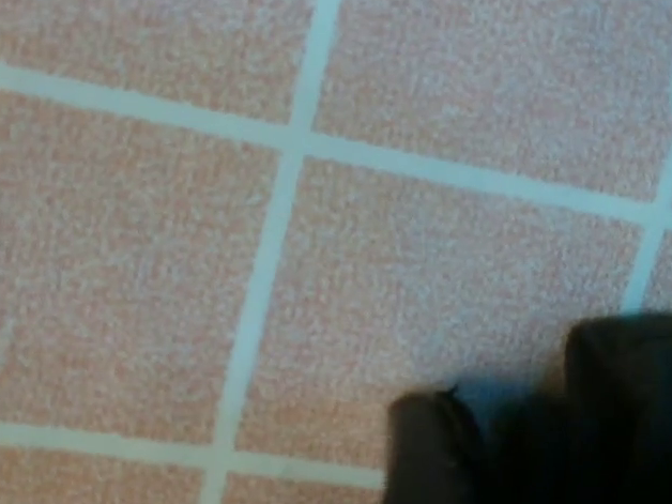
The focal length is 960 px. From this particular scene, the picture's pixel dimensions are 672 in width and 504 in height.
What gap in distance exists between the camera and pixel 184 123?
10.5 cm

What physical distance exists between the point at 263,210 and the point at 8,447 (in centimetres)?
3.9

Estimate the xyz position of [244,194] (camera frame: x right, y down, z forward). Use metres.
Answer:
(-0.010, -0.007, 0.109)

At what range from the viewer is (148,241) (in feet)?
0.351

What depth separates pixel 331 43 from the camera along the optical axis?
10.8 centimetres

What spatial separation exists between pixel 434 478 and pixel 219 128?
0.044 meters

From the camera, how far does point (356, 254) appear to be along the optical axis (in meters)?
0.113

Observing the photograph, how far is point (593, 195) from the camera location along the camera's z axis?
0.119 meters

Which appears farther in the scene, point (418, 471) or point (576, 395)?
point (576, 395)

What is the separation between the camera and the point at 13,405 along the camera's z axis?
0.107 m

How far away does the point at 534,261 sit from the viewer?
11.9 cm

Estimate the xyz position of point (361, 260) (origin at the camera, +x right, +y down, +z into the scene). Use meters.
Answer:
(0.003, 0.001, 0.113)

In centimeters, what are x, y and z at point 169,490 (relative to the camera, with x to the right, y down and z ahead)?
(-2.0, 2.8, 11.3)

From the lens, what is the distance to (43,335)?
10.6 cm

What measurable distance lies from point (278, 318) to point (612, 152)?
0.045 meters

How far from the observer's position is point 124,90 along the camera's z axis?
0.338ft

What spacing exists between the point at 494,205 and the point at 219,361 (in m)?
0.037
